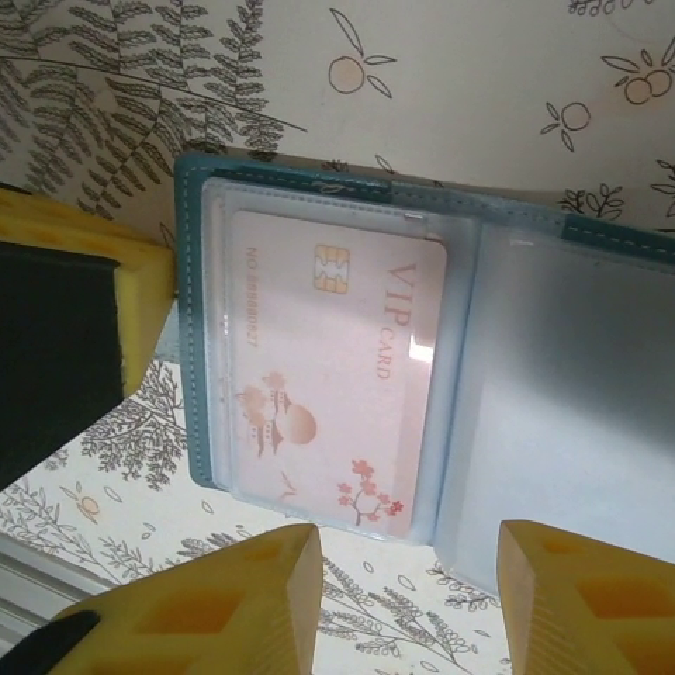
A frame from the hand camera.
[request] How far forward until the jaws are level with the pale credit card in inches?
[reply] 2.2 inches
[request] In a straight line, how far is the open stitched teal card holder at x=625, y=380 from the fingertips in inches?
[reply] 2.5 inches
[request] How far must the arm move sideways so the gripper is aligned with the pale credit card in inches?
[reply] Left: 0.7 inches
